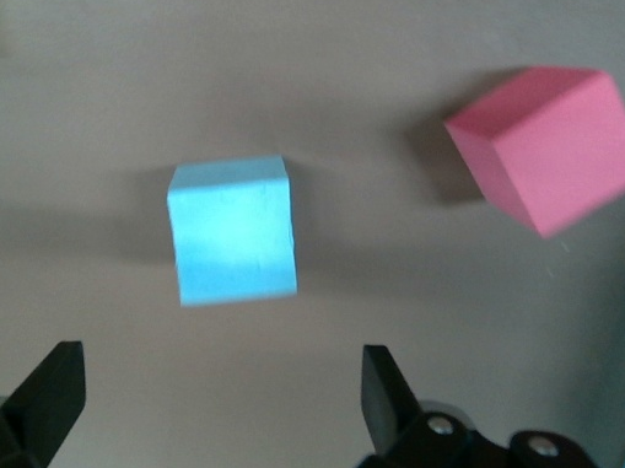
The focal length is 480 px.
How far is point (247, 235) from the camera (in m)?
0.234
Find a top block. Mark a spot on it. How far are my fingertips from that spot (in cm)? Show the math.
Where the fingertips would meet: pixel (227, 355), depth ≈ 16.4 cm
Top block: pixel (548, 144), depth ≈ 22.6 cm
Ahead = object depth − fingertip depth = 22.6 − 16.4 = 6.2 cm
Right of the fingertips ≈ 14.9 cm
Down from the fingertips ≈ -7.8 cm
Distance = √(ahead² + right² + down²) = √(6.2² + 14.9² + (-7.8)²) = 17.9 cm
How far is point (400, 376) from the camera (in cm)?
12.8
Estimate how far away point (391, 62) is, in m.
0.271
